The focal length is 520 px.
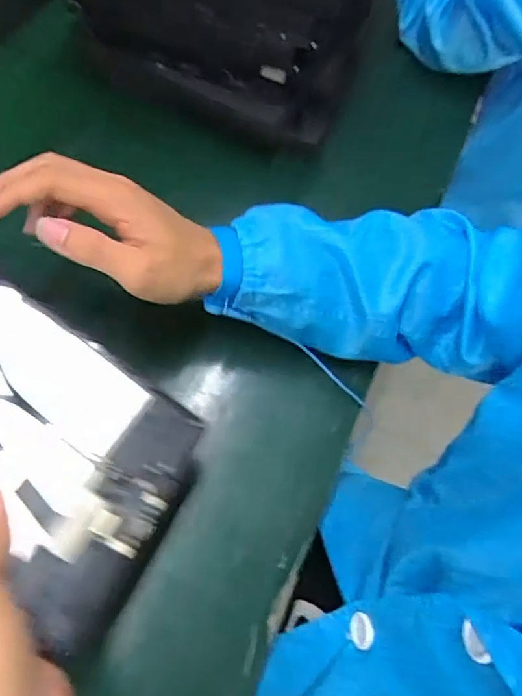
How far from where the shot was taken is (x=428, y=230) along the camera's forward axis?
427mm

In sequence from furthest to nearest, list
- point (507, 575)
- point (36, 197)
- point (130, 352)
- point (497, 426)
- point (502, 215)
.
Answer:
point (502, 215)
point (130, 352)
point (497, 426)
point (36, 197)
point (507, 575)

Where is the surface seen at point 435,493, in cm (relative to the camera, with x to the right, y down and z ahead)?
(11.8, 10.1, 40.0)

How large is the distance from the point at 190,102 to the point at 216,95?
2.9cm

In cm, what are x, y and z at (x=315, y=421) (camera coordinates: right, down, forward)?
(3.7, 5.5, 42.1)

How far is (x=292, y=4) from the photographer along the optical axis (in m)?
0.45

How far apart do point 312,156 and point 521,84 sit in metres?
0.33

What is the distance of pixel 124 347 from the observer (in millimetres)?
419

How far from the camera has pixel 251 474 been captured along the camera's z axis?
0.40 meters

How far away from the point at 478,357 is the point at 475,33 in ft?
1.18

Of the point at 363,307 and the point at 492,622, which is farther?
the point at 363,307

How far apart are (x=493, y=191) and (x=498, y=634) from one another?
790 mm

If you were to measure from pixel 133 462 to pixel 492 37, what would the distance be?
1.846 ft

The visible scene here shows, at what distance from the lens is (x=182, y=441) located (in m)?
0.33

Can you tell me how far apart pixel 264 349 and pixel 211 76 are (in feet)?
0.92

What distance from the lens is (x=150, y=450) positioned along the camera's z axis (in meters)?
0.32

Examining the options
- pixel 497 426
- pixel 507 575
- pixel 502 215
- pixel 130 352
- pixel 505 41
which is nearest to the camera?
pixel 507 575

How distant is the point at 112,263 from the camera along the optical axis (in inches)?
12.54

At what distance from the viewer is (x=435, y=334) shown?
0.45 meters

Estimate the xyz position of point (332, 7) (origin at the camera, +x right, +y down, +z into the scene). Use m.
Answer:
(0.059, -0.303, 0.458)

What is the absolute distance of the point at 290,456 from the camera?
1.341 feet

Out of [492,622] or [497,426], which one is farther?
[497,426]

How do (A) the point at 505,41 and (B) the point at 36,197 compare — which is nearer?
(B) the point at 36,197
